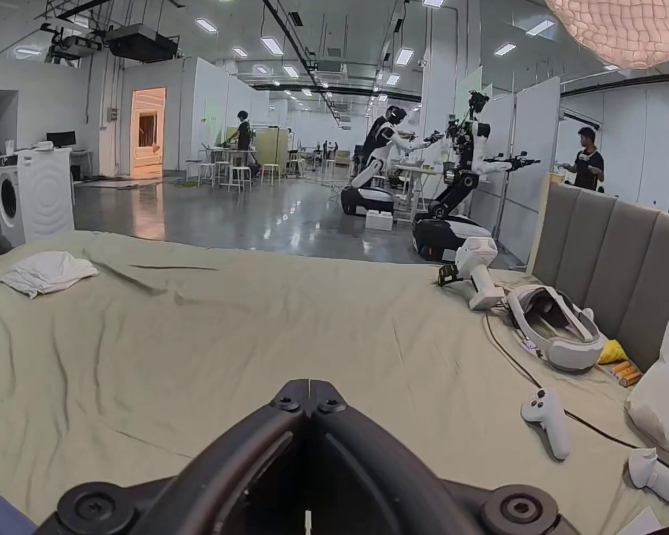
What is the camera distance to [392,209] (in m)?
3.865

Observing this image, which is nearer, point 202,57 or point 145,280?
point 145,280

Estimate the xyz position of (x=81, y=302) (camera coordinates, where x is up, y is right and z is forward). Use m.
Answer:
(-0.091, -0.573, 0.544)

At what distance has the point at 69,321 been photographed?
0.473m

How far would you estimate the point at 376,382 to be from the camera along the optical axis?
481 millimetres

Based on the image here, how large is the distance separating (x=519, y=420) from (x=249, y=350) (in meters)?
0.471

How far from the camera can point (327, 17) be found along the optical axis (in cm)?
559.7

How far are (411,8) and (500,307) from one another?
6.849 m

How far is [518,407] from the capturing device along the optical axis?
427 millimetres

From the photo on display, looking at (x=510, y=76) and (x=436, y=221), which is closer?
(x=436, y=221)

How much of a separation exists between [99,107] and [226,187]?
3968 mm

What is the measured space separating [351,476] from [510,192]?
3590mm

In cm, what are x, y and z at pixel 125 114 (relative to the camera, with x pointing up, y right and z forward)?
(362.8, -498.2, 564.5)

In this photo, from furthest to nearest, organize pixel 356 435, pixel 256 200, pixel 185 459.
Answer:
pixel 256 200 → pixel 185 459 → pixel 356 435

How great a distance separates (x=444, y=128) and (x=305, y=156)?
120.43 inches

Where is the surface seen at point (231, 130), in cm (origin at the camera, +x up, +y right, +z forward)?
(325.5, -241.5, 655.7)

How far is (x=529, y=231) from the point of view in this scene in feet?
8.286

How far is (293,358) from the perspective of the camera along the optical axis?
517 millimetres

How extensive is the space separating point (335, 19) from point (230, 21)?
248.5 centimetres

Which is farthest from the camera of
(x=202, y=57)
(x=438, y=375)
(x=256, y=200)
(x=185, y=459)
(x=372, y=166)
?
(x=202, y=57)

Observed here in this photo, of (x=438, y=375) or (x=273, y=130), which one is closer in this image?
(x=438, y=375)

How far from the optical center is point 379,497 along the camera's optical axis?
56 millimetres

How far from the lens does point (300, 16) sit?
221.48 inches
